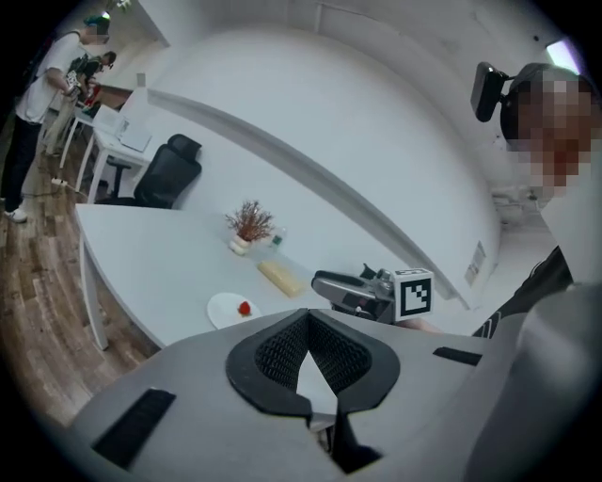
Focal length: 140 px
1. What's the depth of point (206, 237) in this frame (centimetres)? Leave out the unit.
59.8
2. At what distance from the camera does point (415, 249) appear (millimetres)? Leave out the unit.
1153
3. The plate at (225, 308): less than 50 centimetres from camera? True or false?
true
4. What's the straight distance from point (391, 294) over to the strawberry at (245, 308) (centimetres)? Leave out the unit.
34.5
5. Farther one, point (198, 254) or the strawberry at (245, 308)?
point (198, 254)
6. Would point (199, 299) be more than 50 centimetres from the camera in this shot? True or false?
false
